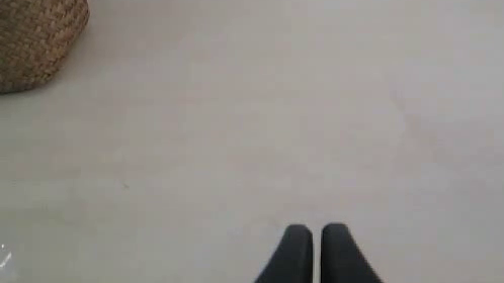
wrist-cam TCP alignment to the wicker basket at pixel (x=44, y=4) (cm; count right and up as positive) ... (-24.1, 1.8)
fingertips to the wicker basket along approach axis (cm) ... 35.6
